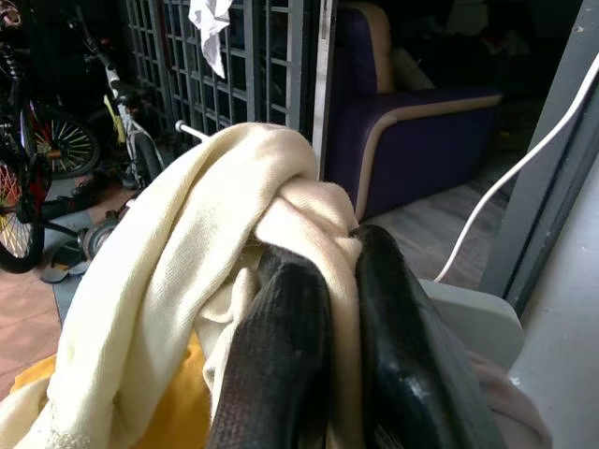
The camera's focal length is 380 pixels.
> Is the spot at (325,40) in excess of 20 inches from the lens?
Yes
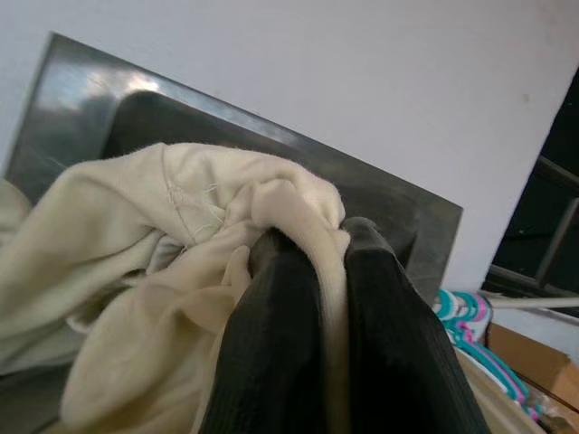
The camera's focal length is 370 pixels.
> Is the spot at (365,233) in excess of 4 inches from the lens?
No
